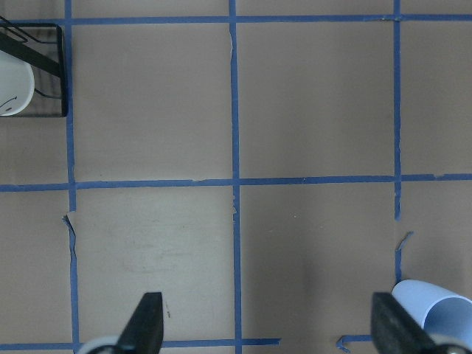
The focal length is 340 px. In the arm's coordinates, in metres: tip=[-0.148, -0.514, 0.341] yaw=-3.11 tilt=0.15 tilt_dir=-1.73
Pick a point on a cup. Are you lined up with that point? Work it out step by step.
Cup: pixel (439, 310)
Going straight down, the gripper lands at: (242, 224)
Offset right in the image: about 0.272 m
Offset up in the image: about -0.124 m
Image right, in the arm's axes = (cos(yaw), sin(yaw)) = (cos(-3.11), sin(-3.11)) = (-1.000, -0.032)
Image up, in the arm's axes = (-sin(yaw), cos(yaw)) = (0.032, -1.000)
Move = offset right * image right + offset up * image up = 0.272 * (-1.000, -0.032) + (-0.124) * (0.032, -1.000) = (-0.276, 0.115) m
New position = tip + move = (-0.148, -0.514) + (-0.276, 0.115) = (-0.424, -0.399) m
Length of the move = sqrt((-0.276)^2 + 0.115^2) = 0.299 m
Lined up (within 0.02 m)? 0.299 >= 0.02, so no
